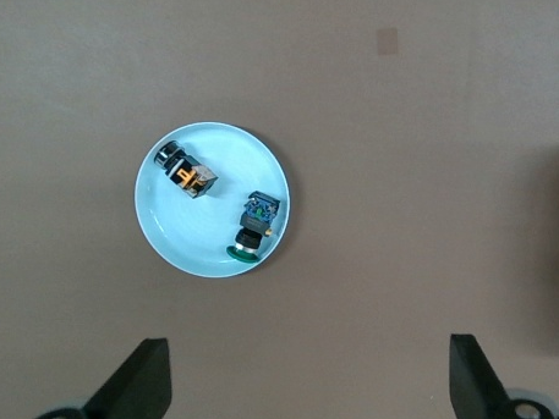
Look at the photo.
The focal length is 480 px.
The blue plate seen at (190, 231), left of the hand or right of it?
left
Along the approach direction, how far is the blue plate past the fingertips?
407 mm
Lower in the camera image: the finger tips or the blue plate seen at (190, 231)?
the finger tips
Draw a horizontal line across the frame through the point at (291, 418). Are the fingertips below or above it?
above
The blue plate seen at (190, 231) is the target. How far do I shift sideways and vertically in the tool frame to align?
left 175 mm, then down 53 mm
